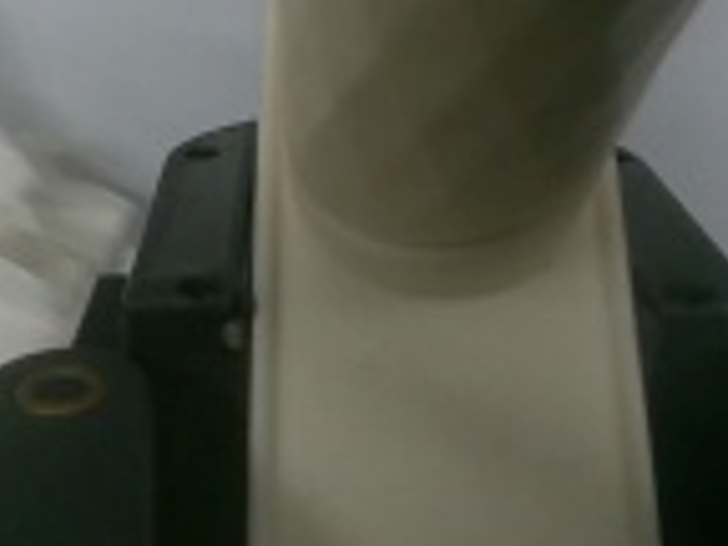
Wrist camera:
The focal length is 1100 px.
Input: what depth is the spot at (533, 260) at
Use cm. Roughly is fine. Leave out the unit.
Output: 8
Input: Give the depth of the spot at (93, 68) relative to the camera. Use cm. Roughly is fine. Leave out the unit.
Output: 18
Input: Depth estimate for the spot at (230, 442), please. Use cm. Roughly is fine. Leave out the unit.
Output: 8
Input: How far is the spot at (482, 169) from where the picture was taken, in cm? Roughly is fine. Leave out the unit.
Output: 7
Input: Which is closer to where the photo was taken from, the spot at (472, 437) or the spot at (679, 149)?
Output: spot at (472, 437)
